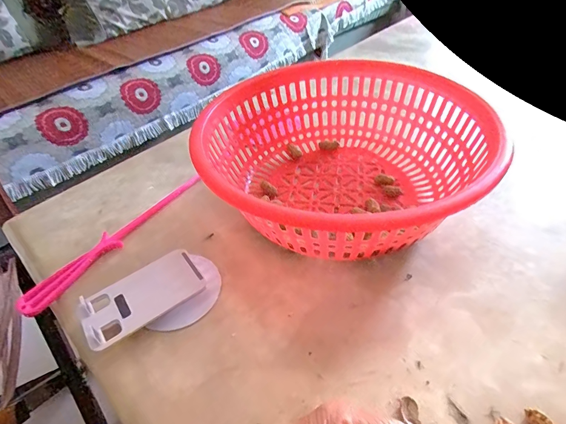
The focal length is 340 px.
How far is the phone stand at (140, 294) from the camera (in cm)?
35.7
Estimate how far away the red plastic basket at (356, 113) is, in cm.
44.4
